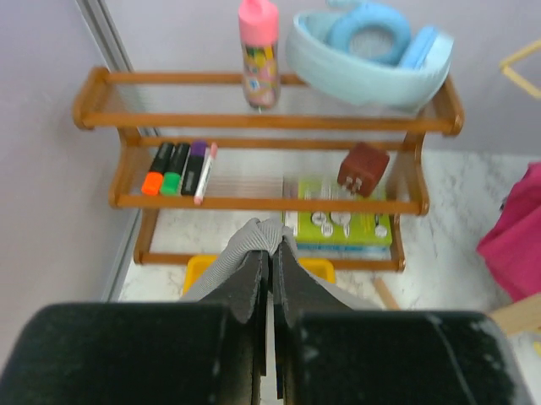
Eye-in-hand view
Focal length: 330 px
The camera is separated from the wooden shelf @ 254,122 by 0.42 m.
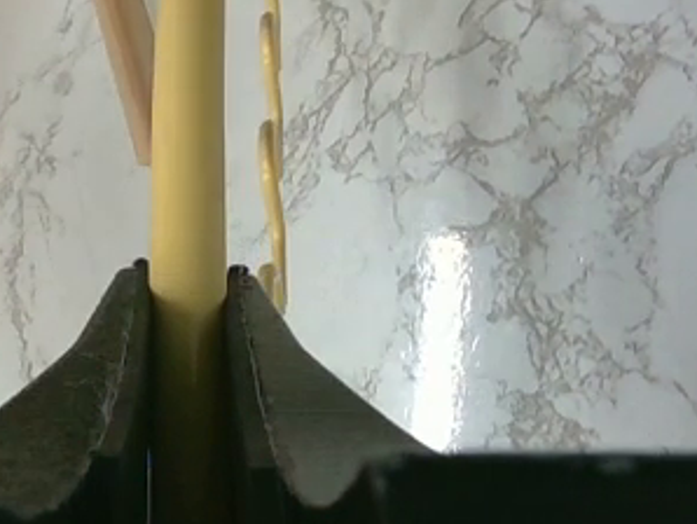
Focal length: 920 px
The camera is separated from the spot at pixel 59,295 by 0.43 m.
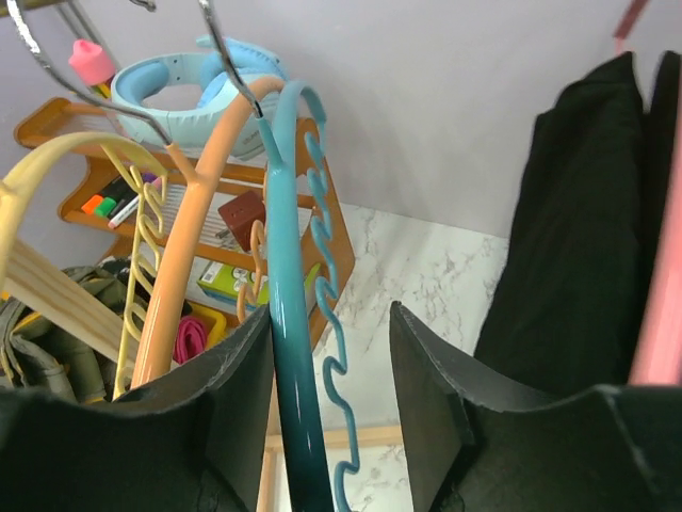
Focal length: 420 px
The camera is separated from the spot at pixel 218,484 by 0.08 m.
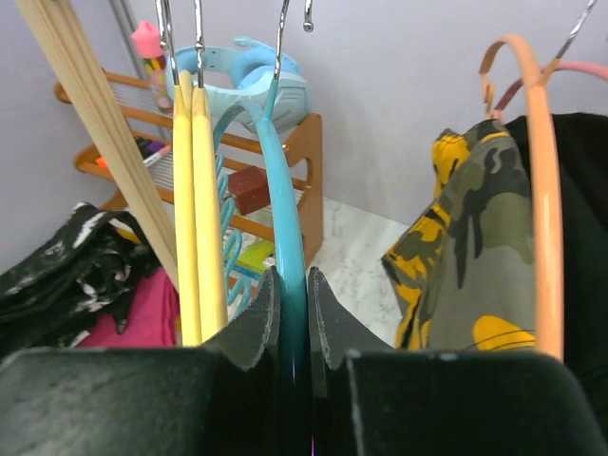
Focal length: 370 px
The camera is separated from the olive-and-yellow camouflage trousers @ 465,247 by 0.30 m.
